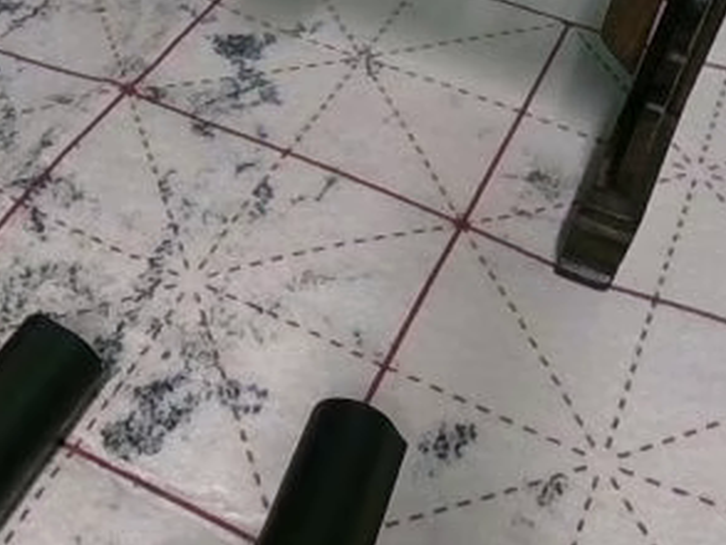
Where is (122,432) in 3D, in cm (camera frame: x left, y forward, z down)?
(5.0, 20.0, 3.4)

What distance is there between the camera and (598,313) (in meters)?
0.233

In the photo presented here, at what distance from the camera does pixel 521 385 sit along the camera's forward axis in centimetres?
21.7

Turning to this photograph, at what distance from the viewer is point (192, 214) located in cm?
23.9

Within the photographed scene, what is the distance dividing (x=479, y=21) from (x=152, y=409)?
0.166 metres

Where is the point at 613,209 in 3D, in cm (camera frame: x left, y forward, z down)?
(-5.6, 22.8, -1.4)

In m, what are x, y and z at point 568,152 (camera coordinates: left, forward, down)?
(-0.054, 0.270, -0.032)

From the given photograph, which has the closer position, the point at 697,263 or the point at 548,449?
the point at 548,449

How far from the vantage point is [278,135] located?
10.30 inches

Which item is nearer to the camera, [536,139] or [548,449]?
[548,449]

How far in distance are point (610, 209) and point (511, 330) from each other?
3.5cm

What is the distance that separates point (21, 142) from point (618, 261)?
15.3cm

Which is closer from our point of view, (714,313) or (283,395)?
(283,395)

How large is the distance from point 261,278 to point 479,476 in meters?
0.068

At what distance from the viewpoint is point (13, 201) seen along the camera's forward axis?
0.236 meters

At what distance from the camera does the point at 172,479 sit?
0.195 meters

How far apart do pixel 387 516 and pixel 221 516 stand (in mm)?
33

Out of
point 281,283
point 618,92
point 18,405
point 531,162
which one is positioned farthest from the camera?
point 618,92

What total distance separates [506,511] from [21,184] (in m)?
0.141

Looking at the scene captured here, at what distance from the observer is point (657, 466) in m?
0.207

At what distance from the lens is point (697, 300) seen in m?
0.239

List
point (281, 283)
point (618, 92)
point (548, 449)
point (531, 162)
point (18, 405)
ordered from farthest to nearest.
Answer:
1. point (618, 92)
2. point (531, 162)
3. point (281, 283)
4. point (548, 449)
5. point (18, 405)

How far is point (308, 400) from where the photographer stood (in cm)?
20.9
